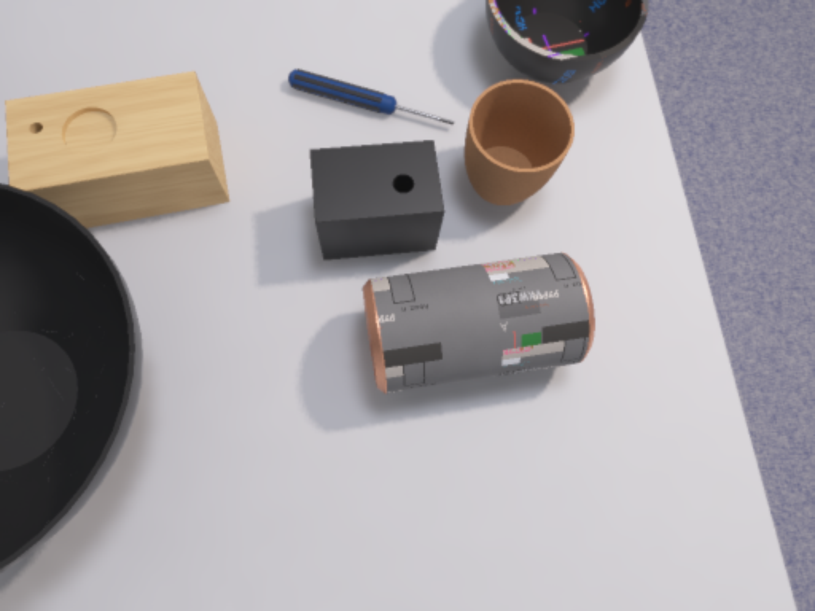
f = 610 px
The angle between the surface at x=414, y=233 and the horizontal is 90 deg.
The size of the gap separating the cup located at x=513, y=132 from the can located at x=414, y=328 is 44 millimetres.
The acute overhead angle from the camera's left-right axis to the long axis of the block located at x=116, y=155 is 13 deg.
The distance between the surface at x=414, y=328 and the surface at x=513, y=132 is 174 millimetres.
